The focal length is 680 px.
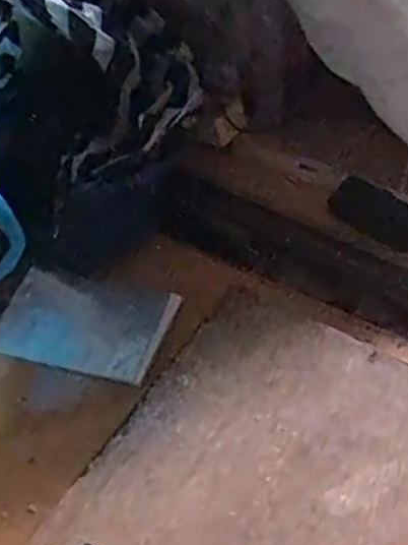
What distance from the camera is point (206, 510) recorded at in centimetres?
56.7

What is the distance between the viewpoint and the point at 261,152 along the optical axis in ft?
2.744

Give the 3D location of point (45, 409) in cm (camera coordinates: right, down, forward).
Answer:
(-15.5, 13.6, 70.7)

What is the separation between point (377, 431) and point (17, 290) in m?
0.446

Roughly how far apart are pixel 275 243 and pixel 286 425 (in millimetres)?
273

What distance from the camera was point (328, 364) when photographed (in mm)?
635

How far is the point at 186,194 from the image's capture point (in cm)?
82.0

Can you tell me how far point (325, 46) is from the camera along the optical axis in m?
0.725

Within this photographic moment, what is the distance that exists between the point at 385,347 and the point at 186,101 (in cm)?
35.4

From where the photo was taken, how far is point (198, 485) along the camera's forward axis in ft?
1.911

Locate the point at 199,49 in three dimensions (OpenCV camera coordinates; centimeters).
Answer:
(-0.4, -27.5, 85.0)

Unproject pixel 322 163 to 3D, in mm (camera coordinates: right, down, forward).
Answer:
(144, -132, 815)

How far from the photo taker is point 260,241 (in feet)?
2.717

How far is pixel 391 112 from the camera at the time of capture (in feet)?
2.447

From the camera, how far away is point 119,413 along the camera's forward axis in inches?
27.04
